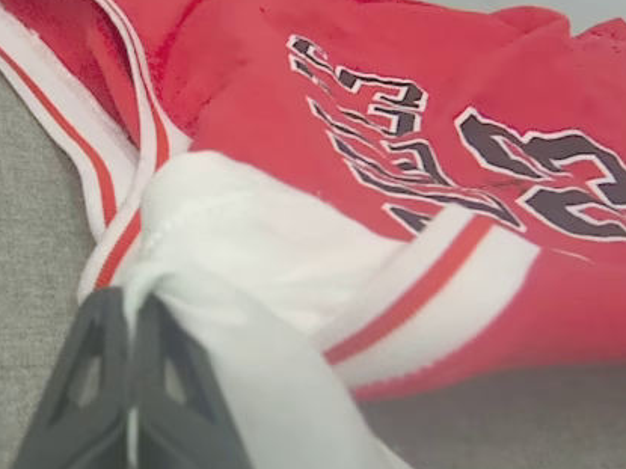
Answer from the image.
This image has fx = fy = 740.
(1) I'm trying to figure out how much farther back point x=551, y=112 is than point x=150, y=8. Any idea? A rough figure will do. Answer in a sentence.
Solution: Point x=551, y=112 is 7 centimeters farther back.
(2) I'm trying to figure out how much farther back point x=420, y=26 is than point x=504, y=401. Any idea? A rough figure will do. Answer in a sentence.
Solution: Point x=420, y=26 is 13 centimeters farther back.
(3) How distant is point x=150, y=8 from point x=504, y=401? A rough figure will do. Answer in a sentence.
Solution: It comes to 18 centimeters.
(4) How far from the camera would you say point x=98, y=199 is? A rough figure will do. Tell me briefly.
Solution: Roughly 20 centimeters.
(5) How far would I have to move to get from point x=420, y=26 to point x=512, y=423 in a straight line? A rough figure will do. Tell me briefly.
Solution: Close to 20 centimeters.
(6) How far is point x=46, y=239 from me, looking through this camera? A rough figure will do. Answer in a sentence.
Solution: I'd say 19 centimeters.
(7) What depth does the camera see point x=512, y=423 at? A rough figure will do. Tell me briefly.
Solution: Looks like 21 centimeters.
